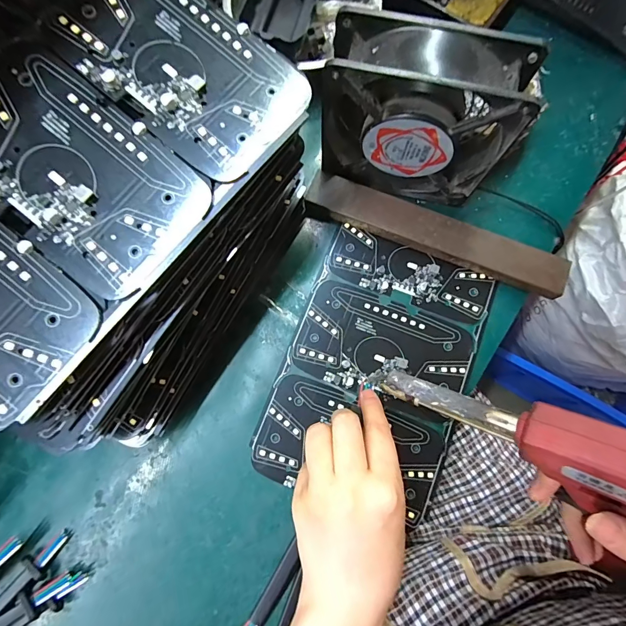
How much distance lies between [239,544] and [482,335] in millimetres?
236

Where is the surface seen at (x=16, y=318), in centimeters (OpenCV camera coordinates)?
(-14.0, 0.3, 17.4)

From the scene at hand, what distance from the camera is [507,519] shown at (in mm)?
363

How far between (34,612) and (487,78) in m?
0.43

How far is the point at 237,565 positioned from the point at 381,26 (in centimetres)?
35.2

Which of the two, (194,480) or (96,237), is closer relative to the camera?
(96,237)

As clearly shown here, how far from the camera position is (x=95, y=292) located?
0.18 m

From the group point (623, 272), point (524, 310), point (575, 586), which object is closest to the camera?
point (575, 586)

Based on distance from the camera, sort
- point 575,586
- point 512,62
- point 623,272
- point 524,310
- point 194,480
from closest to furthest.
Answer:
point 512,62 → point 194,480 → point 575,586 → point 623,272 → point 524,310

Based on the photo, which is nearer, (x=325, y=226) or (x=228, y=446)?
(x=228, y=446)

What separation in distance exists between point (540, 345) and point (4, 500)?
2.863 feet

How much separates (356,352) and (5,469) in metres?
0.27

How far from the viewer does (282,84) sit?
19.9 cm

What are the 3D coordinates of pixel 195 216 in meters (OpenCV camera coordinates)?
(-0.059, -0.048, 0.186)

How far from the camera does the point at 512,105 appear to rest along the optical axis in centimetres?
20.0

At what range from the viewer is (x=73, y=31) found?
7.51 inches

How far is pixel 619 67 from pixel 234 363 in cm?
42.4

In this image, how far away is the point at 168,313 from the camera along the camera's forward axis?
0.21m

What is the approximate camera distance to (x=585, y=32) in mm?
326

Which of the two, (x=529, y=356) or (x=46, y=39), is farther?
(x=529, y=356)

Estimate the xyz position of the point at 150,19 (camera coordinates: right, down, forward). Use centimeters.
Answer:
(-8.6, -15.6, 19.6)

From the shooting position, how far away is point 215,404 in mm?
279

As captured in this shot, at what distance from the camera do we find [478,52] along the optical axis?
0.665 ft
